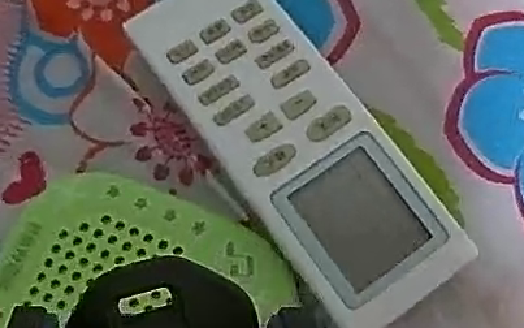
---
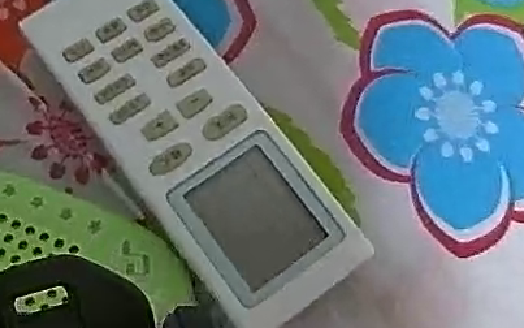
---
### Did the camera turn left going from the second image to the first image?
yes

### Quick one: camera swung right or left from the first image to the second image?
right

